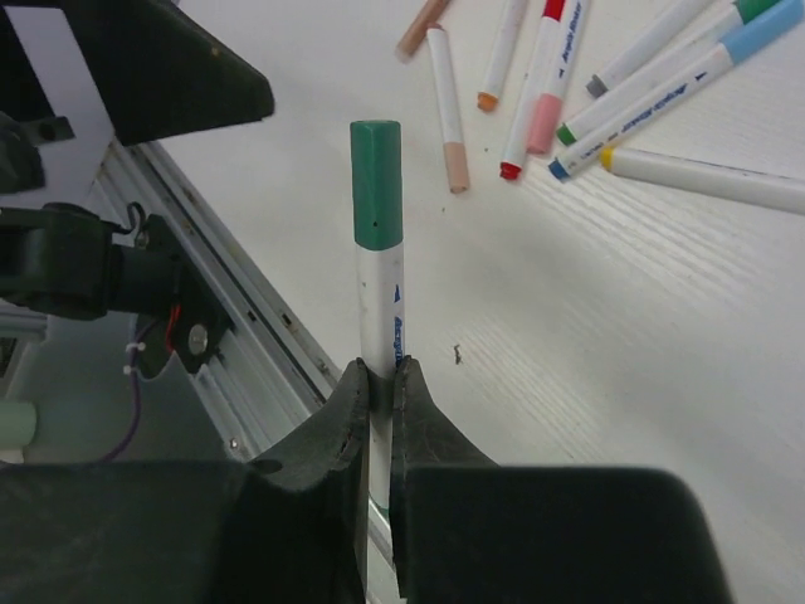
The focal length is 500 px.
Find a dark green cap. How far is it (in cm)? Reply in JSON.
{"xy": [375, 139], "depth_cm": 11.4}
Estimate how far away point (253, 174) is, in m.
0.45
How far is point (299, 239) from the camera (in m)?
0.40
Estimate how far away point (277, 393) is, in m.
0.40
